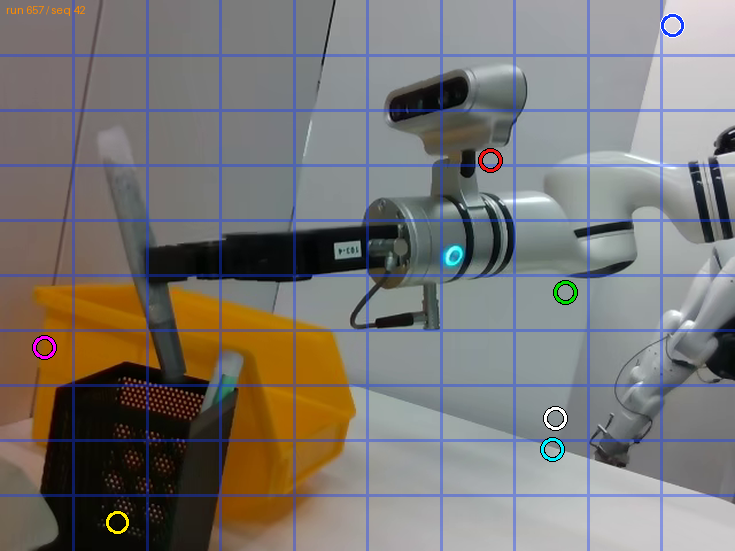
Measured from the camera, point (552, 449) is 31.9 inches away.
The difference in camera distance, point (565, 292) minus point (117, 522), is 19.8 inches.
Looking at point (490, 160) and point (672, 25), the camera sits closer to point (490, 160).
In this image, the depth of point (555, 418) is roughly 33.9 inches.
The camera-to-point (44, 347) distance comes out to 20.5 inches.
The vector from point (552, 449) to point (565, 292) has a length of 7.4 inches.
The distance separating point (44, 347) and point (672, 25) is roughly 93.3 inches.
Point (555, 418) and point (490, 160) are 12.9 inches apart.
